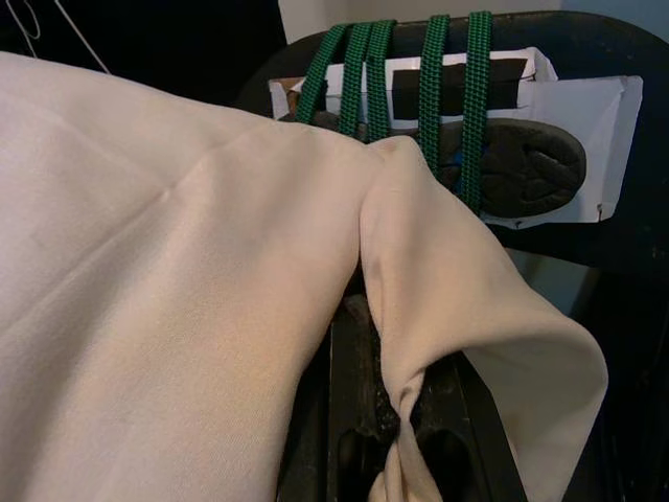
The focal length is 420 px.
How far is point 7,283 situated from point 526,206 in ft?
0.943

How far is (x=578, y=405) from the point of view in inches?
3.98

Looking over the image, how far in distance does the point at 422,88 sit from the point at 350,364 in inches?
10.19

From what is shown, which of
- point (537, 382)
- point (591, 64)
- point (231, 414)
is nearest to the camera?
point (231, 414)

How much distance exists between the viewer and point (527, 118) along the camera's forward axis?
272mm

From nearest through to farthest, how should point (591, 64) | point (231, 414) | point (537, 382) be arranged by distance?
point (231, 414)
point (537, 382)
point (591, 64)

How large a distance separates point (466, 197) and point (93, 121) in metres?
0.240

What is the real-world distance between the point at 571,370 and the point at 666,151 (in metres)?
0.249

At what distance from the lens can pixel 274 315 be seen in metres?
0.071

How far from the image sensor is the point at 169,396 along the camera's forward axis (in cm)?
6.1

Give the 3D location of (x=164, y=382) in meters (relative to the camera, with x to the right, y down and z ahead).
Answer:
(-0.026, 0.020, 0.063)

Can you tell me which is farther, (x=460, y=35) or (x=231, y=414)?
(x=460, y=35)

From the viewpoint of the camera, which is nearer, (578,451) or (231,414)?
(231,414)

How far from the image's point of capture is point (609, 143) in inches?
10.40

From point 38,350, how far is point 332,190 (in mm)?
71

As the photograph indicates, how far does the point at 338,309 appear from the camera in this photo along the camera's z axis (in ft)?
0.254

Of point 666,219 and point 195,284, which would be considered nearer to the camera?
point 195,284

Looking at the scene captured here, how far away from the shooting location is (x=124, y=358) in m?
0.065

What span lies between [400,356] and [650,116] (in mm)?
283

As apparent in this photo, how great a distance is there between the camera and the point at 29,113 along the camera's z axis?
98 mm

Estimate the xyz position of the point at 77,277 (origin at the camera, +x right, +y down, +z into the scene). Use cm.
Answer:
(-4.3, 0.5, 7.0)

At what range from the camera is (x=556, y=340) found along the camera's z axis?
0.262 ft

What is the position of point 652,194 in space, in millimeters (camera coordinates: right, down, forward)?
(209, -35, 276)
